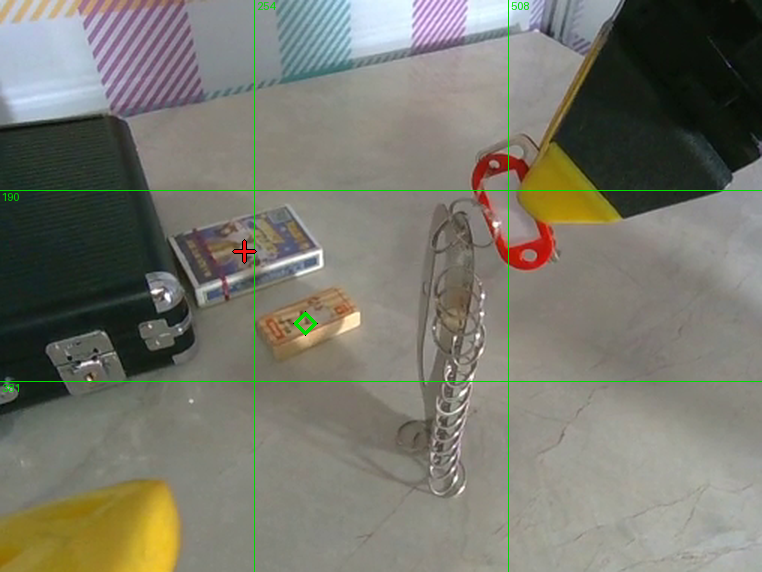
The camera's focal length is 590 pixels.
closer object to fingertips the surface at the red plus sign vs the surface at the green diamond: The surface at the green diamond
